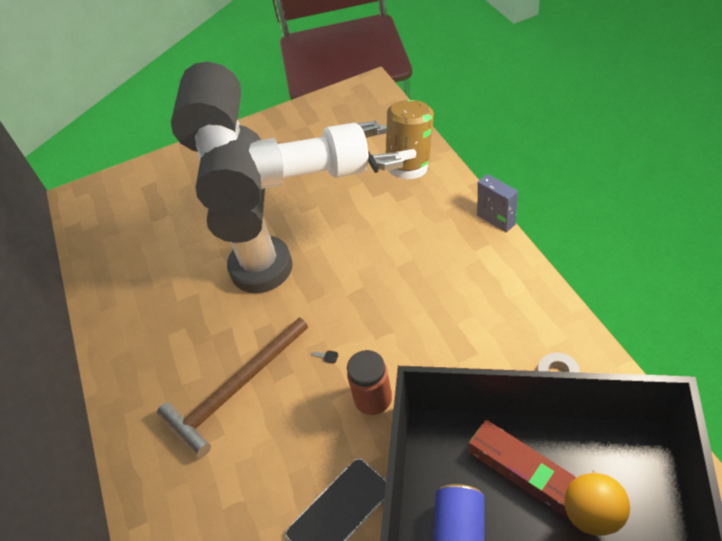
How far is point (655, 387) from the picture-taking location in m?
0.914

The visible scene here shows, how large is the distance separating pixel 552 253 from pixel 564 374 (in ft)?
4.815

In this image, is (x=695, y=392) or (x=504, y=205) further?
(x=504, y=205)

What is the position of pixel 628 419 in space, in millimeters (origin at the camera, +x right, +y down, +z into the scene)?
(395, 220, 993)

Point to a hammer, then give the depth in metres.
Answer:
[225, 392], 1.089 metres

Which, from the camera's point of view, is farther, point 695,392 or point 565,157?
point 565,157

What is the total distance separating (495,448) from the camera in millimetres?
957

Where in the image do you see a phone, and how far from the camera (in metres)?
(341, 506), 0.963 metres

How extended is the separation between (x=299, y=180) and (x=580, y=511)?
2.842ft

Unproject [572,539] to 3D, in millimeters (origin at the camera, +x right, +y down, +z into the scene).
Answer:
(283, 360, 900)

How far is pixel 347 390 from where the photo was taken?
1089 millimetres

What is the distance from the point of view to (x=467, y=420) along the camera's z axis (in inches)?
40.43

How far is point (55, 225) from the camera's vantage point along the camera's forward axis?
1430 mm

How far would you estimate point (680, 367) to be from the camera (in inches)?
78.65

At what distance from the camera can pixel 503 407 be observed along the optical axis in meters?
1.009

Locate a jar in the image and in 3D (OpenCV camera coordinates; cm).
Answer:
[369, 382], at (1.2, 16.3, 97.8)

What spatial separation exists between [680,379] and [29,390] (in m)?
0.879

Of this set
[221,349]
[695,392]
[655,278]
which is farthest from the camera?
[655,278]

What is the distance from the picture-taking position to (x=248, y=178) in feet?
3.052

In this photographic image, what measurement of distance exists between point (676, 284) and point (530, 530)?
1529 millimetres
